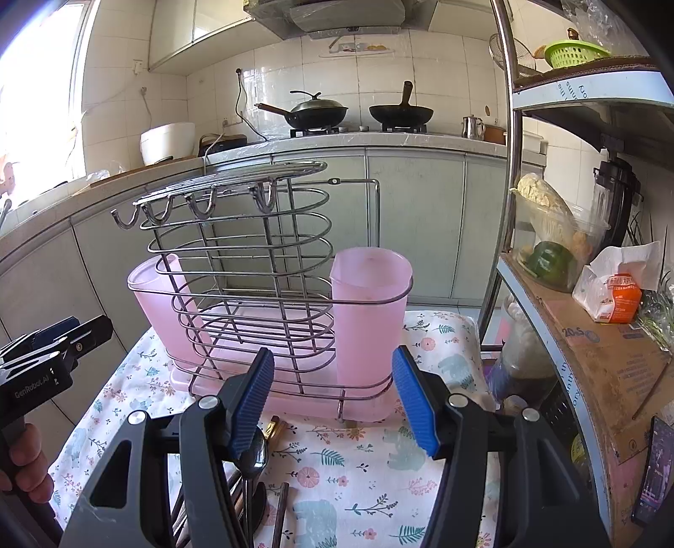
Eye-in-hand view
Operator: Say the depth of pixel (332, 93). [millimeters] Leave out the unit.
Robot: 1208
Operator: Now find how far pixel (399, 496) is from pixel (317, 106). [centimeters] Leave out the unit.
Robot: 134.1
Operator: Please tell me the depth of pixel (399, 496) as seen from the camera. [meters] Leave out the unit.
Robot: 0.167
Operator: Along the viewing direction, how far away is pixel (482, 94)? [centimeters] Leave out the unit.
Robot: 100.7
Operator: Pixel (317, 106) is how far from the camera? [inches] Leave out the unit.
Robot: 39.9
